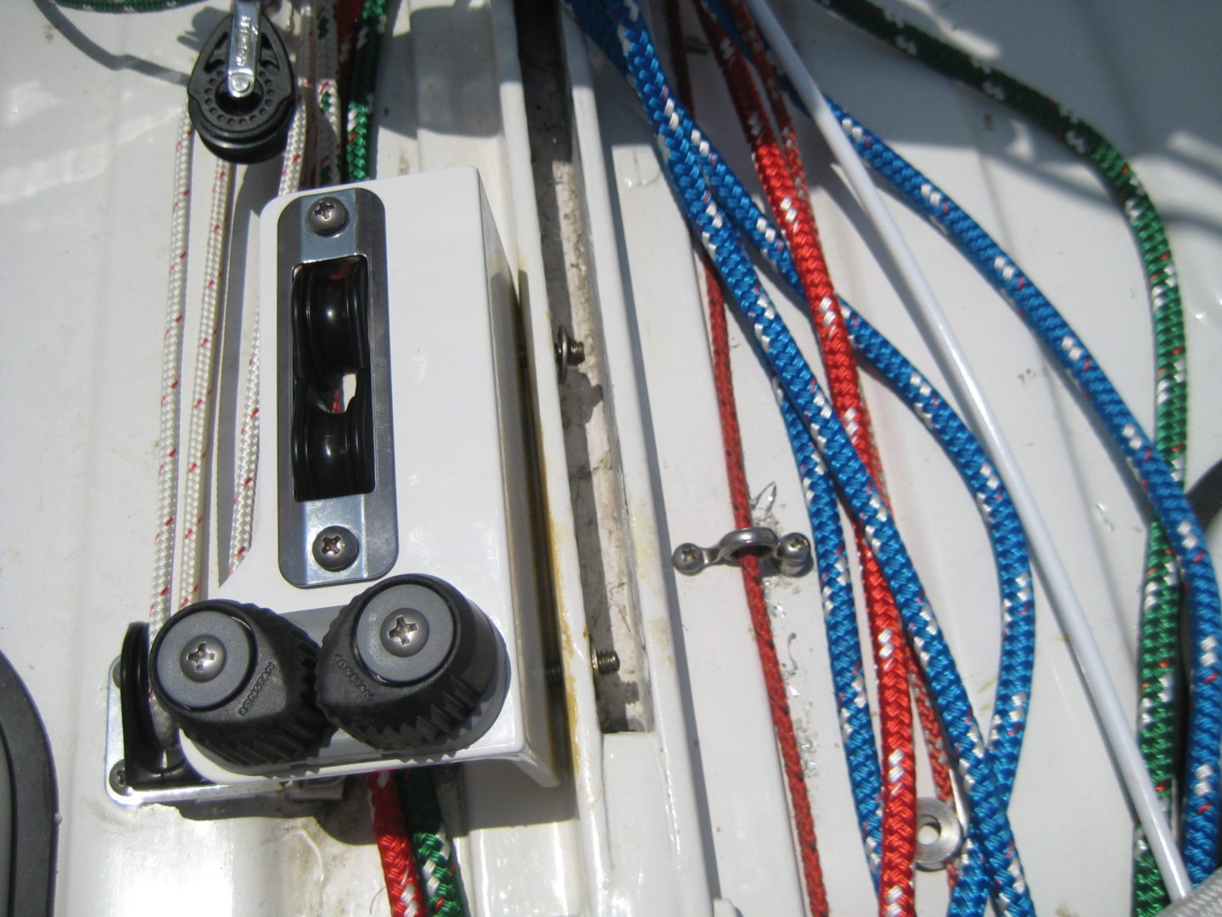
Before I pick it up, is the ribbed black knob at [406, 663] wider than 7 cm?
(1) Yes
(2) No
2
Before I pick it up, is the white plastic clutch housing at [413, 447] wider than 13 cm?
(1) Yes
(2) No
2
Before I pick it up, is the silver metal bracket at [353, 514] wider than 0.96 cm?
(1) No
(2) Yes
2
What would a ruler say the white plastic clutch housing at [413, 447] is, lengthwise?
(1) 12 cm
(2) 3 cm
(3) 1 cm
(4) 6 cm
1
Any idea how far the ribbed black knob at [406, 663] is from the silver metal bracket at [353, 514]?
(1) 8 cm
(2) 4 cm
2
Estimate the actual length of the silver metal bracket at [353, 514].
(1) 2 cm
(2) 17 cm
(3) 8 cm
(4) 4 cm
3
